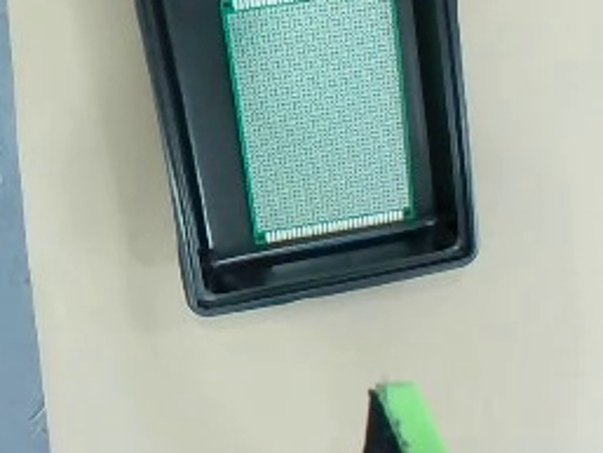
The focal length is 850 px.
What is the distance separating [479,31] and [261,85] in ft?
0.357

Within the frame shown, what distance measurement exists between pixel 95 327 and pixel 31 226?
0.063m

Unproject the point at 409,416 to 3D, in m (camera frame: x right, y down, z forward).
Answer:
(0.018, 0.030, 0.133)

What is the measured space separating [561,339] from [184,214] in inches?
9.23

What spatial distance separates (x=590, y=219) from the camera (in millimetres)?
440

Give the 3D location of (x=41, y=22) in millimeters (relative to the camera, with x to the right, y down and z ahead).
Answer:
(-115, -91, 358)

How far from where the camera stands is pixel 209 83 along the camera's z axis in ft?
1.237

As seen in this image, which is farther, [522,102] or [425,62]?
[522,102]

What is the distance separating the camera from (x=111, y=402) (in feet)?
1.426

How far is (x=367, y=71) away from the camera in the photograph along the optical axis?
38.8 cm

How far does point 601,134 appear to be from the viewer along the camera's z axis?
0.423 meters

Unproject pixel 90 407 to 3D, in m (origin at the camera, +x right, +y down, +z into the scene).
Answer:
(-0.110, 0.098, 0.434)

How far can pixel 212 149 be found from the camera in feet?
1.274

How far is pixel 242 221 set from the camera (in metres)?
0.406

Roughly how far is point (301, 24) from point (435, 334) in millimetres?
181

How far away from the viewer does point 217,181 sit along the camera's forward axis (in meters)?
0.395

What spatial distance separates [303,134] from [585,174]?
15.4 cm

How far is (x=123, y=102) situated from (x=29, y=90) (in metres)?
0.044

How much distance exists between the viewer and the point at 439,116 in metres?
0.382
